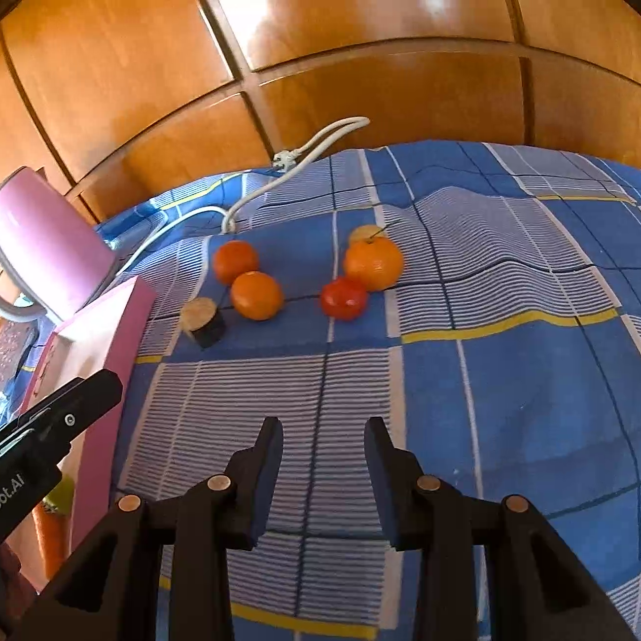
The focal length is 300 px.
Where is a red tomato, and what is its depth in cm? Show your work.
Position in the image: (343, 298)
Opposite edges: (321, 291), (366, 306)
Apparent span = √((366 − 321)² + (306 − 291)²) = 47 px
Actual span ≈ 3.0 cm
Distance from the camera = focal length × actual span ÷ apparent span = 300 × 3.0 ÷ 47 = 19.1 cm
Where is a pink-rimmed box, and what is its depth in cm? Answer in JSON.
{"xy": [103, 340], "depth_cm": 26.4}
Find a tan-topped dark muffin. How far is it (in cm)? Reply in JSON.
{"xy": [204, 321], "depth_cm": 20.3}
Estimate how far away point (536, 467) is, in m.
0.11
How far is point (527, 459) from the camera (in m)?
0.11
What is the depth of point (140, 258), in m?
0.35
